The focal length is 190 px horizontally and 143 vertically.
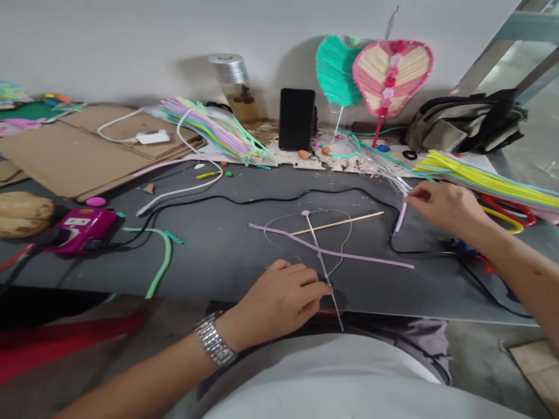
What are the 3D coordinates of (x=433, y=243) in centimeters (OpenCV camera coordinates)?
(27.4, 8.2, 29.2)

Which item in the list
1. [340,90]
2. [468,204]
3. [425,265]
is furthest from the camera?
[340,90]

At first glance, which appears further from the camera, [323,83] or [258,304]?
[323,83]

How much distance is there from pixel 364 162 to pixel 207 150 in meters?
0.384

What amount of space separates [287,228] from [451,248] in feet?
0.971

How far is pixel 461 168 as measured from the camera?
33.1 cm

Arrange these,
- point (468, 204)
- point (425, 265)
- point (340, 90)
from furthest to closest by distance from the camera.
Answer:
point (340, 90), point (425, 265), point (468, 204)

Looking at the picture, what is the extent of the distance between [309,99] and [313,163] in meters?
0.187

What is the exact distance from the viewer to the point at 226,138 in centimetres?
43.8

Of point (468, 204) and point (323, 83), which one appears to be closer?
point (468, 204)

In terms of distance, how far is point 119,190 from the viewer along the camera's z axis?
47.6 centimetres

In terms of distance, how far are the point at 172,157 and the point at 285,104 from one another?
30.3 centimetres

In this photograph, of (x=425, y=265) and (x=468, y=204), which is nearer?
(x=468, y=204)

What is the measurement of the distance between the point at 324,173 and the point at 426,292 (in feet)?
1.151

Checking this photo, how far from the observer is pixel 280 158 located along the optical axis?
0.464m

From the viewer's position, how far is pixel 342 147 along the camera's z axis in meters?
0.467

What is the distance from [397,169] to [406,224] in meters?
0.184

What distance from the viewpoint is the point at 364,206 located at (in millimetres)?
359

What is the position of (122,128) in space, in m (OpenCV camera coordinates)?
(-0.375, -0.267, 0.554)

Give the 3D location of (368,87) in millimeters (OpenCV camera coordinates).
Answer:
(186, -339, 366)

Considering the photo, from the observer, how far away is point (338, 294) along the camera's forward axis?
0.274 metres

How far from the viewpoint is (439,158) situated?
342 mm

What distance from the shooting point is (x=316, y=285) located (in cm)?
23.7
